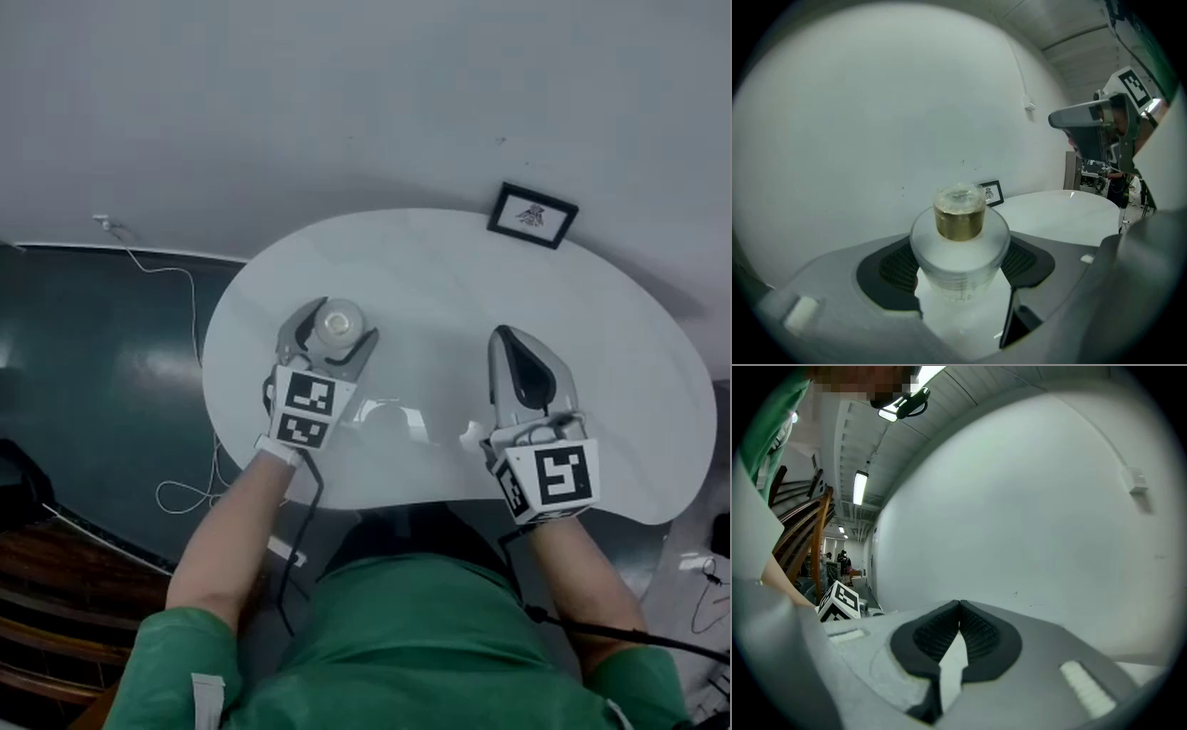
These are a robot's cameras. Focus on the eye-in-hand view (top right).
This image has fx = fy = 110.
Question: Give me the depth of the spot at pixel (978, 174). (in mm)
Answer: 477 mm

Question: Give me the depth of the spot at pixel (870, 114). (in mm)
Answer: 265 mm

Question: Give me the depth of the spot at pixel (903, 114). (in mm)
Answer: 313 mm

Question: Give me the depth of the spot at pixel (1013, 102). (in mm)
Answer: 519 mm

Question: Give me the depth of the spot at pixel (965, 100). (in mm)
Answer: 399 mm

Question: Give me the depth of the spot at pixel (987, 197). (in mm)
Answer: 482 mm

